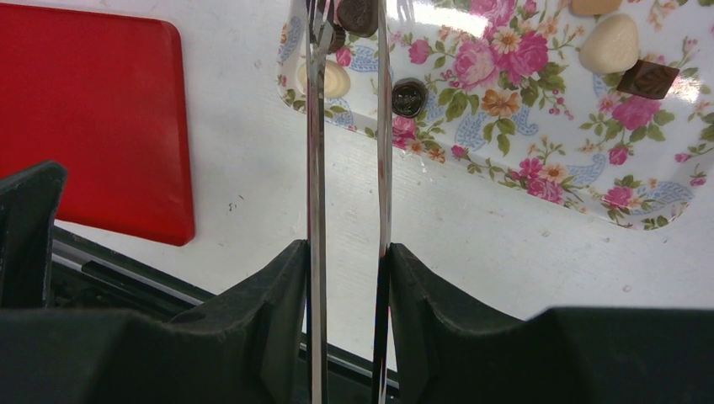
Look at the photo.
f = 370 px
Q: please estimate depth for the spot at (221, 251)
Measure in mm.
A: ~361 millimetres
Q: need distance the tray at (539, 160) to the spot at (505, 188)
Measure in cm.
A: ~3 centimetres
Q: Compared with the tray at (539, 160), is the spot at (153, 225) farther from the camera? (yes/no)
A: Yes
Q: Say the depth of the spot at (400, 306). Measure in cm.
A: ~10 centimetres
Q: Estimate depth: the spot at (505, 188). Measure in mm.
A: ~278 millimetres
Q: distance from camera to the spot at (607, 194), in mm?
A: ~261 millimetres
